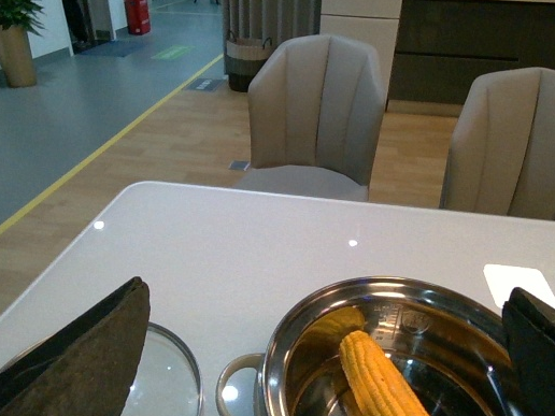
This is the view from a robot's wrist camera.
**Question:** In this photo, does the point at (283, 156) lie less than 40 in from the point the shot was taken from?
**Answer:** No.

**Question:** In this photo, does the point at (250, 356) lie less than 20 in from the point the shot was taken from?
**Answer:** Yes.

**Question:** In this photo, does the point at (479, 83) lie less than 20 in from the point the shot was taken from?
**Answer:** No.

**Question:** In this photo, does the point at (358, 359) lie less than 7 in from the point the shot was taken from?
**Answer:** No.

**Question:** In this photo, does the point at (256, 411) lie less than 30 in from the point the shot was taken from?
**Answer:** Yes.

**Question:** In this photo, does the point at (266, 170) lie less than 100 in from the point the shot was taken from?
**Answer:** Yes.

